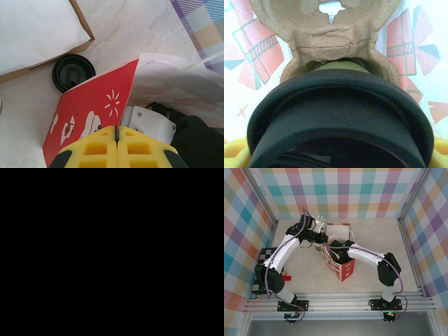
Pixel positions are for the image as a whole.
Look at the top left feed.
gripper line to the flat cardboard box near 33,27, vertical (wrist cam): Up by 41mm
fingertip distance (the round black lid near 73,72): 249mm
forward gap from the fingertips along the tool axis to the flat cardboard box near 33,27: 221mm
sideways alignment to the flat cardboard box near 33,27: Left by 158mm
